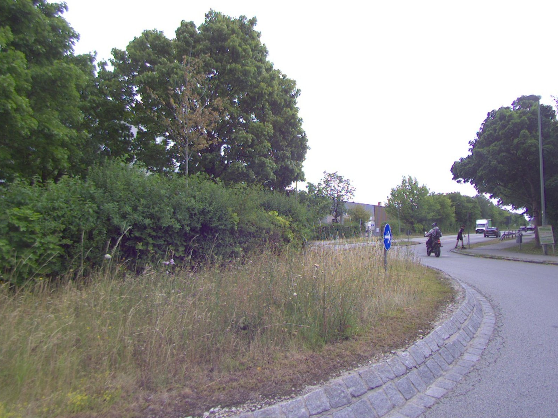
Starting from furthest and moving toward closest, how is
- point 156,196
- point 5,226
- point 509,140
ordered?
point 509,140
point 156,196
point 5,226

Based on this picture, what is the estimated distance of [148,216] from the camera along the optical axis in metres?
6.22

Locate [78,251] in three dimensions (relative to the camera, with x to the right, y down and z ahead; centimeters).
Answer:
(-330, 67, 556)

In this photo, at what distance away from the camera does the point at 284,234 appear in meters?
8.76

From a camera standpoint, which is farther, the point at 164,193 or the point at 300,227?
the point at 300,227

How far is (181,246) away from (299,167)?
10.9 m

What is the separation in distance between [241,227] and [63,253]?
320 cm

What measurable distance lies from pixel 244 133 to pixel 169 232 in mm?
6536

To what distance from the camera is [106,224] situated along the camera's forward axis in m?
5.79

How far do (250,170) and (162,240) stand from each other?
651 centimetres

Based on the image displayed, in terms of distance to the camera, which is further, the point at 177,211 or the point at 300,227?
the point at 300,227

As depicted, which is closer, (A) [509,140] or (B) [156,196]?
(B) [156,196]

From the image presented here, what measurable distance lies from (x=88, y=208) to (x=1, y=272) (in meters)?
1.50

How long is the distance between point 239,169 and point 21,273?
8.20 m

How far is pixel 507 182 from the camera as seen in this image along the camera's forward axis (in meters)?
26.9

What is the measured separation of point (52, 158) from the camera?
8.52 m

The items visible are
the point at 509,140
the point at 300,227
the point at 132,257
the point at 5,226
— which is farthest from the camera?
the point at 509,140

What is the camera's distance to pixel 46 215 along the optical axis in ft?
17.7

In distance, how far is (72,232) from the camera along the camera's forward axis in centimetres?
552

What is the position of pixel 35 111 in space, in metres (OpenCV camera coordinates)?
(-6.27, -2.40, 8.72)

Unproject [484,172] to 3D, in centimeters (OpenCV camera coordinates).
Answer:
(1261, -213, 2141)

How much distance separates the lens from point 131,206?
20.3 ft

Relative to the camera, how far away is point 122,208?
19.0 ft
